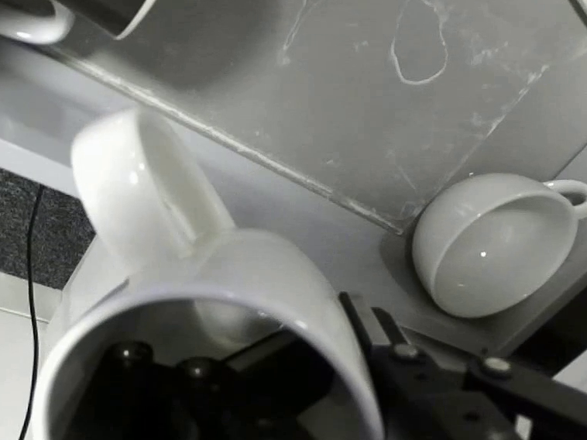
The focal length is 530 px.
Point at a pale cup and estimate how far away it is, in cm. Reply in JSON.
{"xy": [496, 247], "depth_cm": 36.6}
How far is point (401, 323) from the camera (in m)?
0.327
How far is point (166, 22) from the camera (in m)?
0.257
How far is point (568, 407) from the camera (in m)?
0.109
